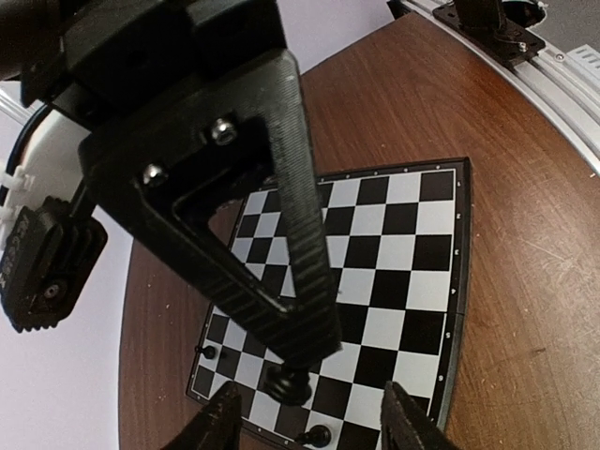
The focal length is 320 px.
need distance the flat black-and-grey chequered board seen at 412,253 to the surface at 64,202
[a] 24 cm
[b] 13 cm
[a]
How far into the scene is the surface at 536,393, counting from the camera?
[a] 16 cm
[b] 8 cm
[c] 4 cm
[a]
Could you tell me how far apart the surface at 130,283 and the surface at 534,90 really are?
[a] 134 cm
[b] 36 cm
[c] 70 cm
[c]
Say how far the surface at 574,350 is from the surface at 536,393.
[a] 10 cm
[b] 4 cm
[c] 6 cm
[b]
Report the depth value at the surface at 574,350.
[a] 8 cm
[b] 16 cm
[b]
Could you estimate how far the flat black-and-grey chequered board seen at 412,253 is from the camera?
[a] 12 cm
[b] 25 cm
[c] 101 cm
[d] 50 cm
[b]
